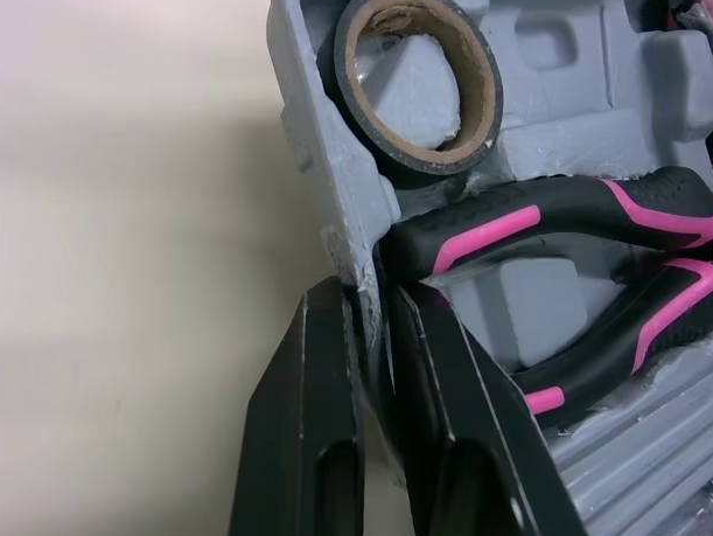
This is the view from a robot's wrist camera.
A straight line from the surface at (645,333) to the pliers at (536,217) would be 47 mm long.
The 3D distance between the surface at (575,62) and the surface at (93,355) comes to 153 mm.
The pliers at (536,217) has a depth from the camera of 99 mm.
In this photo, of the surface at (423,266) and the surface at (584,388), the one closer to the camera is the surface at (423,266).
